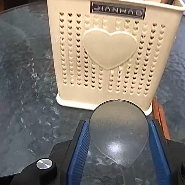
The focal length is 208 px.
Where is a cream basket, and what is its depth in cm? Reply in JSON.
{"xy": [115, 43], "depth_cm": 21.2}
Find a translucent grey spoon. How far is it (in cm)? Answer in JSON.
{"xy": [119, 136], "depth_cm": 11.9}
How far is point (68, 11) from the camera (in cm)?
19.4
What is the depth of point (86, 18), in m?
0.20
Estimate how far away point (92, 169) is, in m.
0.21
